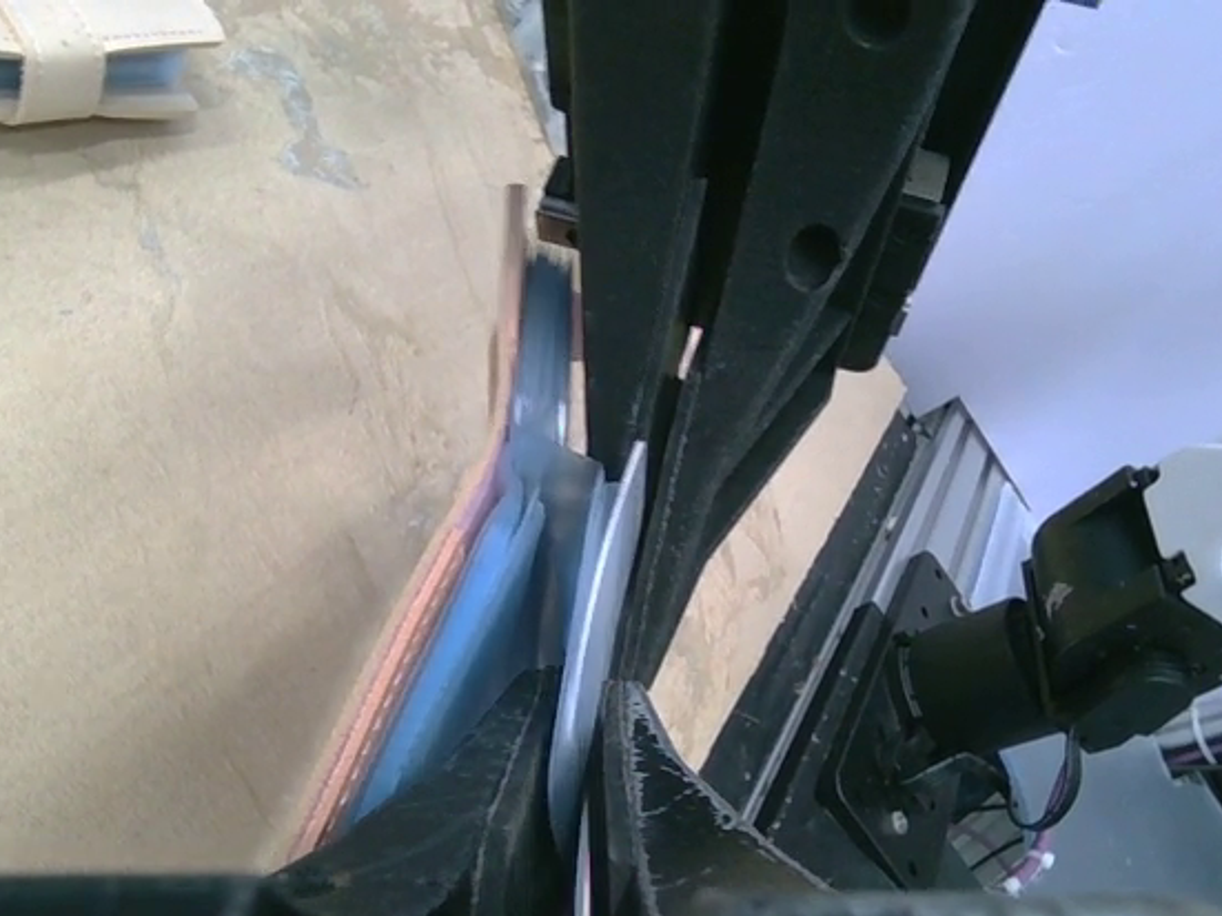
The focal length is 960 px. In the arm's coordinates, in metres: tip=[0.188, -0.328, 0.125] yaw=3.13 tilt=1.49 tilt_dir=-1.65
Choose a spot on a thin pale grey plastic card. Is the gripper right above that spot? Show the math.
Thin pale grey plastic card: pixel (604, 557)
Where the gripper would land: (259, 864)
Offset right in the image ~ -0.010 m, ignoring height (the point only appears right of the landing spot because of the viewpoint)
Offset up in the image ~ 0.013 m
Image right, in the arm's axes = (cos(yaw), sin(yaw)) = (cos(3.13), sin(3.13)) = (-1.000, 0.012)
Image up, in the arm's axes = (-sin(yaw), cos(yaw)) = (-0.012, -1.000)
Move = offset right * image right + offset up * image up = -0.010 * (-1.000, 0.012) + 0.013 * (-0.012, -1.000) = (0.010, -0.013) m
Goal = tip + move = (0.188, -0.328) + (0.010, -0.013) = (0.198, -0.341) m
Length of the move = sqrt(0.010**2 + (-0.013)**2) = 0.016 m
Lined up (within 0.02 m)? 0.016 < 0.02, so yes
